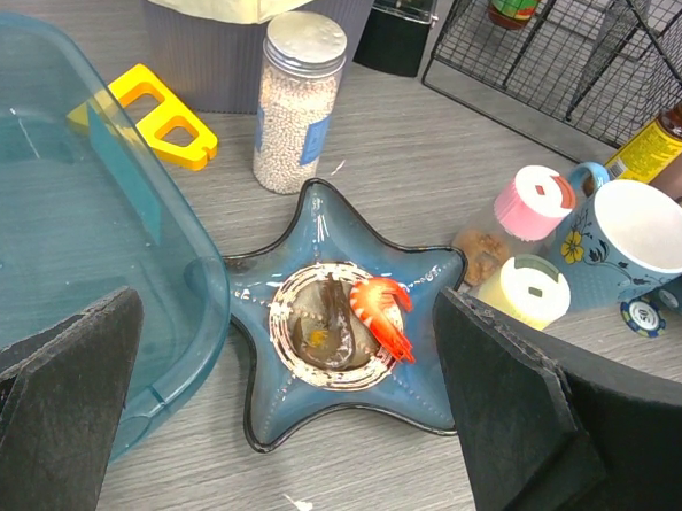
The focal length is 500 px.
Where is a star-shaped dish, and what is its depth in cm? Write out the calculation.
Pixel: (330, 244)
Edges: (338, 192), (359, 406)
Apparent size = √((359 - 338)² + (406 - 192)²) = 215 px
True size ≈ 16.9 cm
Distance from the camera = focal length · true size / apparent size = 500 · 16.9 / 215 = 39.3 cm
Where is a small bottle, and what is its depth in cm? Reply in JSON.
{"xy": [671, 131], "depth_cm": 42.5}
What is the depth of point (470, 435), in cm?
12.0
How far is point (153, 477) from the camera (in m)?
0.32
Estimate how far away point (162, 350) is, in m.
0.36
